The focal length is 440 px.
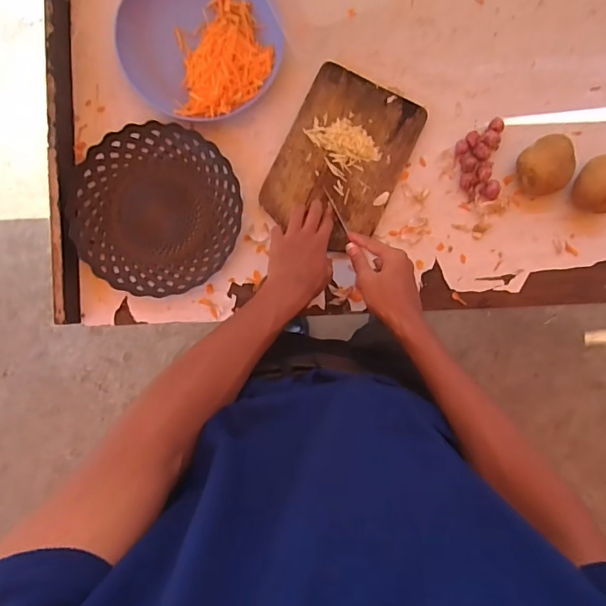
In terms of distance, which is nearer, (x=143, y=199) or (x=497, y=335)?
(x=143, y=199)

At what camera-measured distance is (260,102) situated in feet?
2.053

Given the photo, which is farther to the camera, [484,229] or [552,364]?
[552,364]

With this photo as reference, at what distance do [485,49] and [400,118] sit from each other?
16.7cm

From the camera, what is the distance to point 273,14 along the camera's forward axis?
0.608m

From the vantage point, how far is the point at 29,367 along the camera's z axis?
136.3 cm

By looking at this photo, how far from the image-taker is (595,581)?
0.247 m

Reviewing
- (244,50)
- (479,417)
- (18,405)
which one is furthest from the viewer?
(18,405)

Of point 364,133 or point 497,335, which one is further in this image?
point 497,335

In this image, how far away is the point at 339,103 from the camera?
625 mm

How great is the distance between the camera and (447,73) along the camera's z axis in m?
0.644

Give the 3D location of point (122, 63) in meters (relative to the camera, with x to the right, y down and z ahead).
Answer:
(-0.247, -0.326, 0.607)

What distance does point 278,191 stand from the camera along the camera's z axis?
24.27 inches

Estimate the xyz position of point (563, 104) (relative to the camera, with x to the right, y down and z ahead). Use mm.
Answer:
(376, -286, 641)

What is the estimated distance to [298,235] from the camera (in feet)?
1.818

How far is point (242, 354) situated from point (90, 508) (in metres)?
0.184

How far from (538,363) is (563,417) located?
184mm

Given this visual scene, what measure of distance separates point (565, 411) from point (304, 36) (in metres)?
1.318

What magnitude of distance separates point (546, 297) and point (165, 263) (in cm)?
55.0

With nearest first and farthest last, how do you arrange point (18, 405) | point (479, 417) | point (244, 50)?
point (479, 417) < point (244, 50) < point (18, 405)

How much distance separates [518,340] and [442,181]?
3.022 feet

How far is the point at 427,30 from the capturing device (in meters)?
0.644

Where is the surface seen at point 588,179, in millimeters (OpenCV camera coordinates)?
(381, -165, 593)
